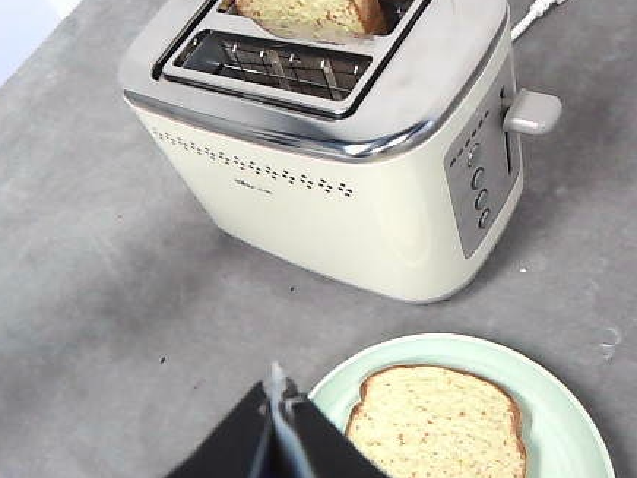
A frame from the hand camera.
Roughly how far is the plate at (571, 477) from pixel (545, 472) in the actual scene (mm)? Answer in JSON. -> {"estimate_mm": 15}
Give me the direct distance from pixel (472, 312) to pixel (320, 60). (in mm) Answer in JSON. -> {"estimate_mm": 207}
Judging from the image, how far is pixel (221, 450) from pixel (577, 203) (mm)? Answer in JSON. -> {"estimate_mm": 461}
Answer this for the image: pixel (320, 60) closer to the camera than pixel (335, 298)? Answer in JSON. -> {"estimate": true}
